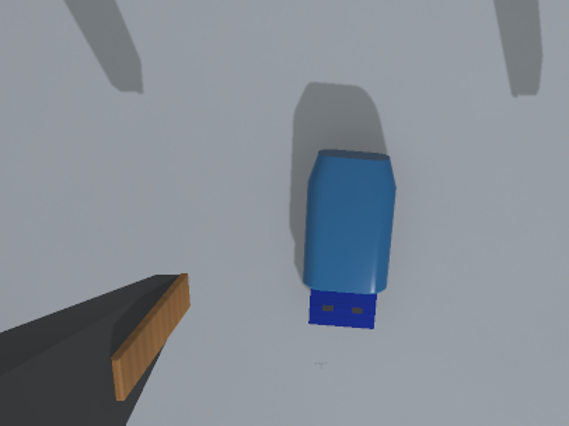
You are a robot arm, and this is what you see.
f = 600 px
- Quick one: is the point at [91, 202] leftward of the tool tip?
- Yes
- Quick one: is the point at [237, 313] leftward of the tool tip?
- Yes
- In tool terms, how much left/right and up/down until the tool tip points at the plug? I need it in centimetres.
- Left: 0.7 centimeters, up: 0.7 centimeters
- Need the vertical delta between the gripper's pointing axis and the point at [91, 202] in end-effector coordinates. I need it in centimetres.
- Up: 1.2 centimeters
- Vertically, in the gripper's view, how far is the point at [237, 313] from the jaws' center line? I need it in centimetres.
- Down: 1.4 centimeters
